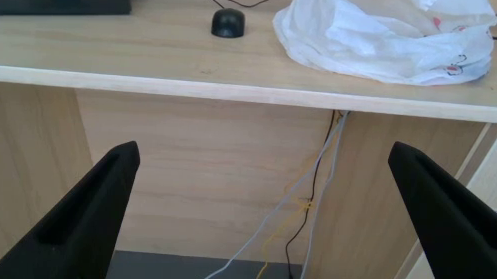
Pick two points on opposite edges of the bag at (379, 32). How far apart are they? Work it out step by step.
Actual size ≈ 27.6 cm
Edges: (276, 32), (489, 32)
Size in the image = 489 − 276 = 213 px
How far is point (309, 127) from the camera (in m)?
0.898
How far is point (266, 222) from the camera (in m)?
1.130
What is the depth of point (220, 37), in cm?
49.4
